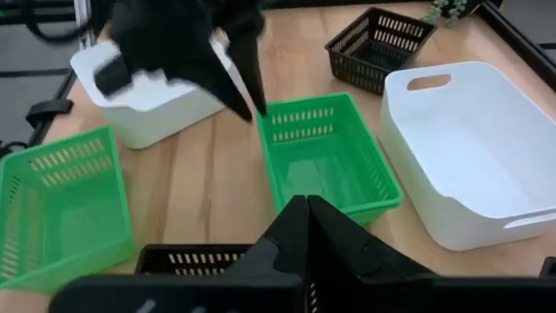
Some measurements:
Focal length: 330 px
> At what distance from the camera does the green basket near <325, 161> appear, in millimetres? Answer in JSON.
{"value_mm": 378}
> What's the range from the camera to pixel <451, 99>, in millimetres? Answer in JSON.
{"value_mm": 402}
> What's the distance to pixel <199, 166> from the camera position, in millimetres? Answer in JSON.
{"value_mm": 382}
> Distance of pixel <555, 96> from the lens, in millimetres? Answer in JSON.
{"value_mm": 443}
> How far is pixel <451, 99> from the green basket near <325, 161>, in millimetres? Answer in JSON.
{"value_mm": 178}
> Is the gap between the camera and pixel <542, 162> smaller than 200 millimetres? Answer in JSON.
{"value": false}
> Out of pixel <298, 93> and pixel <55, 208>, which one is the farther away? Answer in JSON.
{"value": "pixel <298, 93>"}
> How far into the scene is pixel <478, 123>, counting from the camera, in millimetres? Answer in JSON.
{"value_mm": 396}
